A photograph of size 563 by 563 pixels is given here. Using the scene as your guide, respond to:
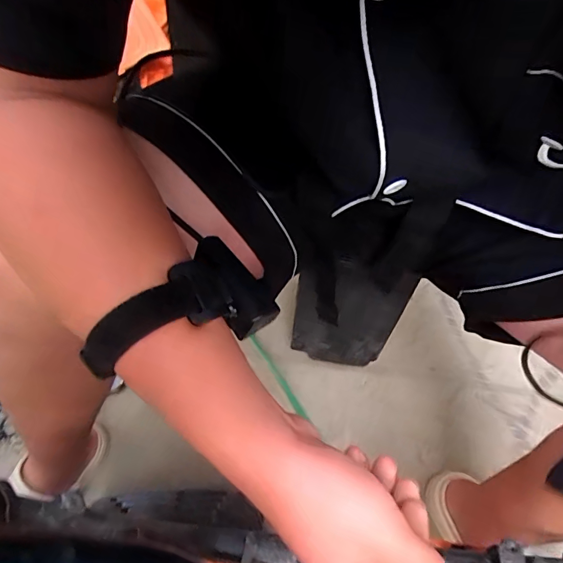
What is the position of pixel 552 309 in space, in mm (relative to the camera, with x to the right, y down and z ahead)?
(239, 29, 393)

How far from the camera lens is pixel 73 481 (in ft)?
1.850

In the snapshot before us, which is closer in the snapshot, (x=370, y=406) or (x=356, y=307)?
(x=356, y=307)

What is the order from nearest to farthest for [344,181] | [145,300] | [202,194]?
[145,300]
[344,181]
[202,194]

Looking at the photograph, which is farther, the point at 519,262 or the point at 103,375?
the point at 519,262

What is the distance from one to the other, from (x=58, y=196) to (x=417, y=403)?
74.0 centimetres

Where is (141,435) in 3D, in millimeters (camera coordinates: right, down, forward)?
(-253, 279, 672)

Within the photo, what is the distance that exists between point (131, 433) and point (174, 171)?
20.70 inches

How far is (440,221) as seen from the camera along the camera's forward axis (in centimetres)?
39.1

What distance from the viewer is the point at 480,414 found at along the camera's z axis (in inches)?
31.27

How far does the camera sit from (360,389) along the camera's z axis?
0.778 meters

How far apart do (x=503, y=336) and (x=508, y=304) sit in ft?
0.179

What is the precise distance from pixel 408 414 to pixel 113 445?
543mm

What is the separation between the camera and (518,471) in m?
0.508

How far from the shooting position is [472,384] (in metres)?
0.821

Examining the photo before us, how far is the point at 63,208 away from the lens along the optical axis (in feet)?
0.661

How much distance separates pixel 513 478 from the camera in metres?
0.510

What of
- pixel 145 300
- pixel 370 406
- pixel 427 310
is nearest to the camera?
pixel 145 300

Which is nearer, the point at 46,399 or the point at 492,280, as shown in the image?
the point at 46,399

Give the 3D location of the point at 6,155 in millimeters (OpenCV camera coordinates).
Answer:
(-136, -61, 197)

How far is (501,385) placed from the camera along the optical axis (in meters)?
0.827

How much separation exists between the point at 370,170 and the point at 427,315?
656 mm

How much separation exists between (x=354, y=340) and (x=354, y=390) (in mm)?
130
